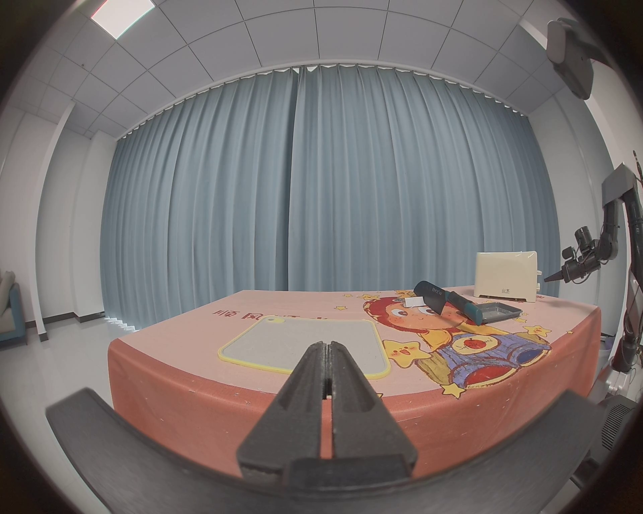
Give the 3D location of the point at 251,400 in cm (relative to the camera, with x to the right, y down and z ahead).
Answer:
(-7.1, 15.0, 14.2)

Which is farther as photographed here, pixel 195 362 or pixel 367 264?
pixel 367 264

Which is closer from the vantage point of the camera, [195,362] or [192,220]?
[195,362]

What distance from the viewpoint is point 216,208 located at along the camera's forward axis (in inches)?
49.39

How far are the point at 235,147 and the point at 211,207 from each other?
553mm

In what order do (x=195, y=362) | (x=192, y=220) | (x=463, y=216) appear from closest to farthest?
1. (x=195, y=362)
2. (x=463, y=216)
3. (x=192, y=220)

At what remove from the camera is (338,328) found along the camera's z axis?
33.1 cm

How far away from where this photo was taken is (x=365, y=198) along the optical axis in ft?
3.883

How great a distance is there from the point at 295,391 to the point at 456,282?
5.079 feet

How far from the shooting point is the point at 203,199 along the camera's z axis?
49.74 inches

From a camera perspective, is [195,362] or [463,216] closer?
[195,362]

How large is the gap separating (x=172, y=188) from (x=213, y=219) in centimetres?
65.1

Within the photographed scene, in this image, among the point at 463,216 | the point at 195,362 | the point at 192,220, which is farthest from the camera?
the point at 192,220

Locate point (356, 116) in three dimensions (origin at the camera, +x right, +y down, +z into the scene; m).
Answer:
(0.301, -1.153, 1.187)

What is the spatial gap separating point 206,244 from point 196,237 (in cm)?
12.1

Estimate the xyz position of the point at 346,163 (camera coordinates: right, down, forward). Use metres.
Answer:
(0.186, -0.676, 1.164)

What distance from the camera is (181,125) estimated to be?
1.282m

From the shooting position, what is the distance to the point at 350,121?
1186 mm

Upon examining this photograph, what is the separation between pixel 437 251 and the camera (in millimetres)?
1210

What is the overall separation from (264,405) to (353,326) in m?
0.238

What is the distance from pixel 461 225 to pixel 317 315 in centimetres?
139.0

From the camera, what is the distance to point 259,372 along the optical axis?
7.61 inches

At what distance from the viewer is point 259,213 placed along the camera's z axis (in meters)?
1.218
